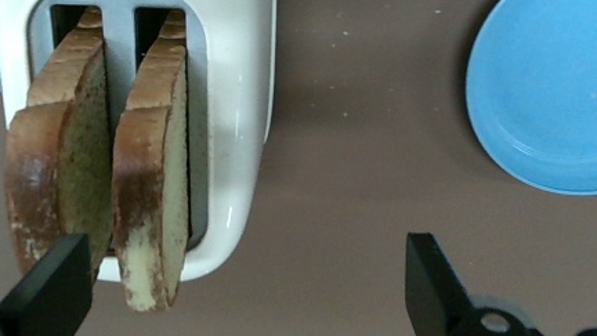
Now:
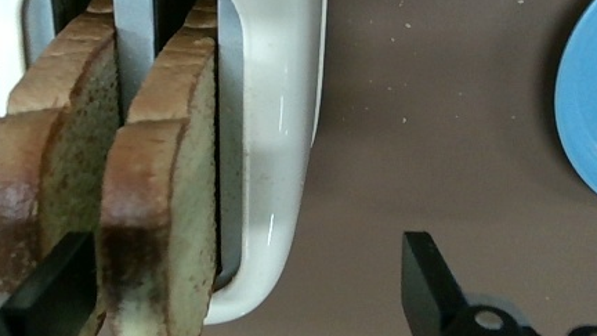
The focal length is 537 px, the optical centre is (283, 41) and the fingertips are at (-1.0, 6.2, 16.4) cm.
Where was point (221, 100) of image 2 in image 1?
[190, 94]
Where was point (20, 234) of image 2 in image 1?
[44, 193]
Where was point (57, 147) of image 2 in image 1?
[67, 130]
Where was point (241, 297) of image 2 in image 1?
[209, 255]
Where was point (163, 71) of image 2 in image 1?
[149, 71]
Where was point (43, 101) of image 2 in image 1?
[54, 96]
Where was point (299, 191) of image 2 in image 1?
[254, 169]
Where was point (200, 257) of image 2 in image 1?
[178, 220]
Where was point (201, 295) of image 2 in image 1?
[179, 249]
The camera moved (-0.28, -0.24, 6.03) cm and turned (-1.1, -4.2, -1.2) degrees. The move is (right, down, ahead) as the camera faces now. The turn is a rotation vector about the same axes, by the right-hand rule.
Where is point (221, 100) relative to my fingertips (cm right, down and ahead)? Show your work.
In image 1: (190, 94)
Lens distortion: small
Without the rotation = (190, 94) rotated by (1.1, 4.2, 1.2) degrees = (229, 82)
Disparity in y = 82 − 100 = -18 px
Pixels from centre = 82 − 41 = 41 px
Depth = (focal length × move down − pixels from centre × move ahead) ÷ disparity = (537 × (-0.24) − 41 × 6.03) ÷ (-18) = (-128.88 − 247.23) ÷ (-18) = -376.11 ÷ (-18) = 20.9 cm
Right of the camera = (x − centre x) × depth ÷ focal length = (221 − 283) × 20.9 ÷ 537 = -2.4 cm
Down from the camera = (y − centre y) × depth ÷ focal length = (100 − 41) × 20.9 ÷ 537 = 2.3 cm
Offset = (right, down, depth) − fingertips = (-2.4, 2.3, 20.9) − (-1.0, 6.2, 16.4) = (-1.4, -3.9, 4.5) cm
Is that point where the fingertips would close? no
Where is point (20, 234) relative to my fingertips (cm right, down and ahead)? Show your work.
In image 1: (44, 193)
Lens distortion: small
Without the rotation = (44, 193) rotated by (1.1, 4.2, 1.2) degrees = (88, 173)
Disparity in x = 88 − 20 = 68 px
Pixels from centre = 88 − 283 = -195 px
Depth = (focal length × move right − pixels from centre × move ahead) ÷ disparity = (537 × (-0.28) − (-195) × 6.03) ÷ 68 = (-150.36 − (-1175.85)) ÷ 68 = 1025.49 ÷ 68 = 15.1 cm
Right of the camera = (x − centre x) × depth ÷ focal length = (20 − 283) × 15.1 ÷ 537 = -7.4 cm
Down from the camera = (y − centre y) × depth ÷ focal length = (234 − 41) × 15.1 ÷ 537 = 5.4 cm
Offset = (right, down, depth) − fingertips = (-7.4, 5.4, 15.1) − (-1.0, 6.2, 16.4) = (-6.4, -0.8, -1.3) cm
Is that point where the fingertips would close? no
